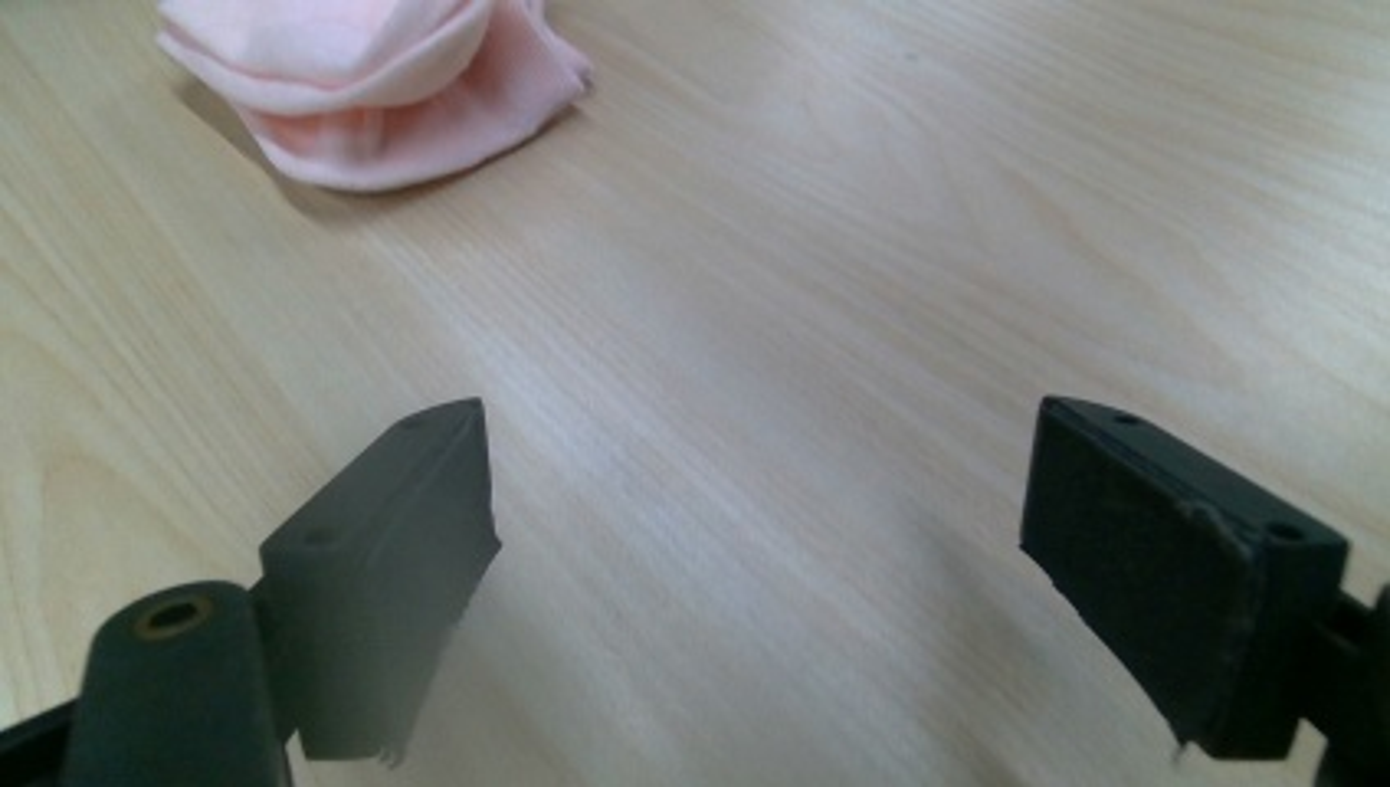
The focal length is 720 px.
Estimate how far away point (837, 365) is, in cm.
13.9
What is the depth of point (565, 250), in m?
0.155
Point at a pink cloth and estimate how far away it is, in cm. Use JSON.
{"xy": [385, 90], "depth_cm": 14.7}
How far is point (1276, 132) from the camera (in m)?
0.173
